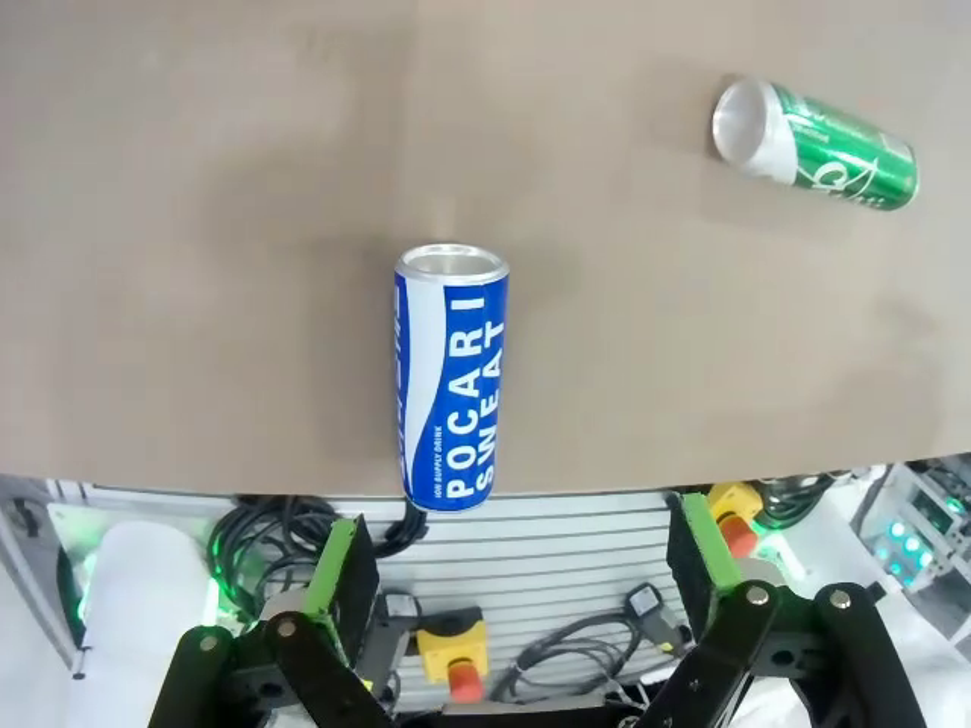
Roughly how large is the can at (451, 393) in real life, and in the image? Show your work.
Actual size ≈ 13.7 cm
Endpoints: (451, 243), (451, 510)
Size in the image = 510 - 243 = 267 px
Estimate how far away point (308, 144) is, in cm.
22.8
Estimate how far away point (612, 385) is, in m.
0.329
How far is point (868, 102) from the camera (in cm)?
26.6
